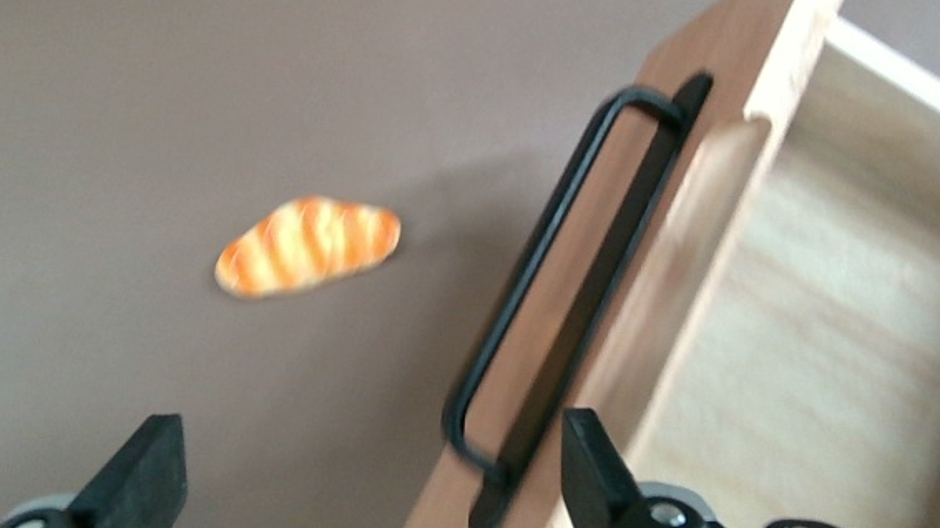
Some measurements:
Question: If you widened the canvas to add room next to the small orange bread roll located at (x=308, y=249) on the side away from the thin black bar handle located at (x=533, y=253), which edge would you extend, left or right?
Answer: left

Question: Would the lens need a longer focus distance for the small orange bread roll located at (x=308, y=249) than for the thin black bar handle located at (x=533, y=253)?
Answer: yes

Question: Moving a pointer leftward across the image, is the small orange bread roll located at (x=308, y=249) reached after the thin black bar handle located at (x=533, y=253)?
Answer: yes

